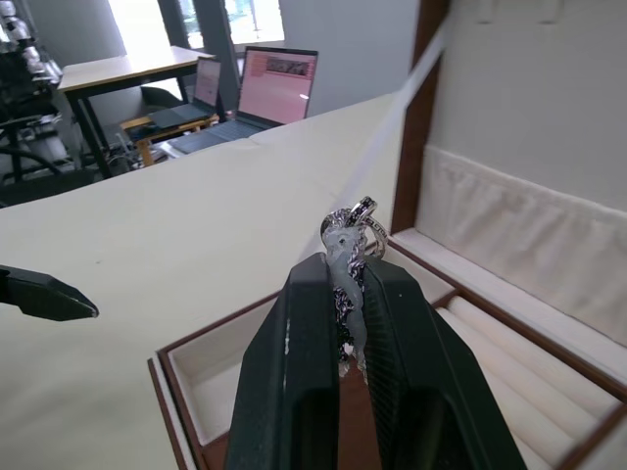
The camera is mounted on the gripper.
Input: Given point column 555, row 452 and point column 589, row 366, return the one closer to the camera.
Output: Point column 555, row 452
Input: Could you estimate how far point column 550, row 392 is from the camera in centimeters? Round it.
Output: Approx. 15 cm
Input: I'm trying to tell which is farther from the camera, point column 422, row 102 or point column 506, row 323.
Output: Point column 422, row 102
